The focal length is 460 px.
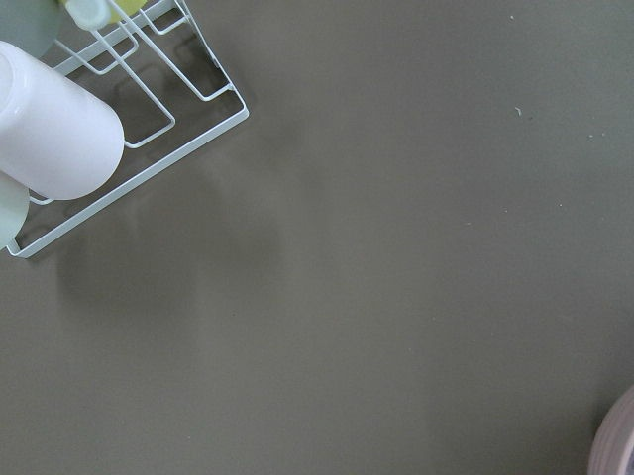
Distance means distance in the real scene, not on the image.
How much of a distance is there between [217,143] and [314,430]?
0.802 feet

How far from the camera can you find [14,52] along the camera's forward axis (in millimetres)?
239

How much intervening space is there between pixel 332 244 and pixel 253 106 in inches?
5.47

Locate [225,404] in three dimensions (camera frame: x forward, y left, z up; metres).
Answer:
(0.354, 0.071, -0.126)

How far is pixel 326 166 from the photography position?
382mm

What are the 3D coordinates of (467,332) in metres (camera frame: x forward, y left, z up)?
(0.352, -0.114, -0.071)

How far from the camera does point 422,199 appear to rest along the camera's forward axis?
0.372 m

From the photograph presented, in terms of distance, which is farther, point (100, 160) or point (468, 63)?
point (468, 63)

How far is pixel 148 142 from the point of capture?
0.394 metres

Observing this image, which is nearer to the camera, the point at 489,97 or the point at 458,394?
the point at 458,394

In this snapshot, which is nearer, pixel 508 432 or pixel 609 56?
pixel 508 432

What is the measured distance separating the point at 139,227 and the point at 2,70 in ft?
0.549

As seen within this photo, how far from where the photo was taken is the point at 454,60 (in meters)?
0.392

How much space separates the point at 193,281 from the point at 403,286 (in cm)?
16.8

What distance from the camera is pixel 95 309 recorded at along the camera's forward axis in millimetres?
373

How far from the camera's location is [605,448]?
0.278 metres

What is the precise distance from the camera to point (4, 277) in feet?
1.256

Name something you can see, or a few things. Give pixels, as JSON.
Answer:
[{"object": "mug rack", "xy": [151, 92]}]
